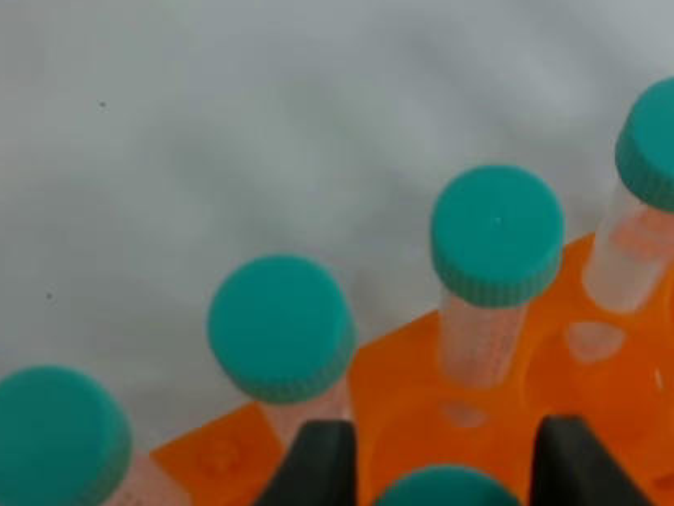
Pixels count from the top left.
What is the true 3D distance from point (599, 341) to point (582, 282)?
1.4 centimetres.
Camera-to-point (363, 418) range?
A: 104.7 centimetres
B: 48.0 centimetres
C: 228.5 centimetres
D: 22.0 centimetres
D: 22.0 centimetres
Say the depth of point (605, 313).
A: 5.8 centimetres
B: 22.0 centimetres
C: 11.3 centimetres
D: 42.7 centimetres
B: 22.0 centimetres
